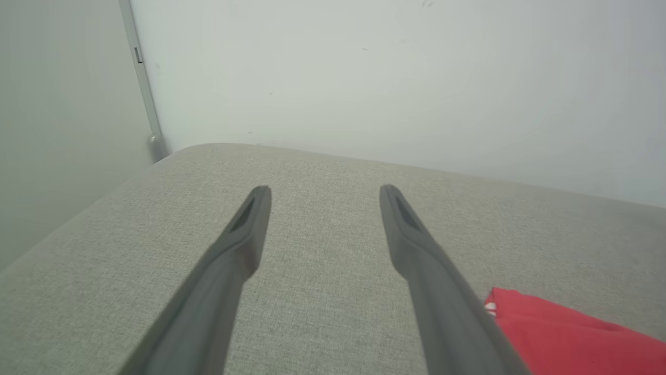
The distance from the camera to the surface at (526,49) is 50 centimetres.
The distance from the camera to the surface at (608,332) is 19 centimetres.
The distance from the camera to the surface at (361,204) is 35 centimetres.
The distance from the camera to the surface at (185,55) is 66 centimetres.
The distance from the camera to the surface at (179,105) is 75 centimetres.
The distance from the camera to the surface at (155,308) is 22 centimetres.
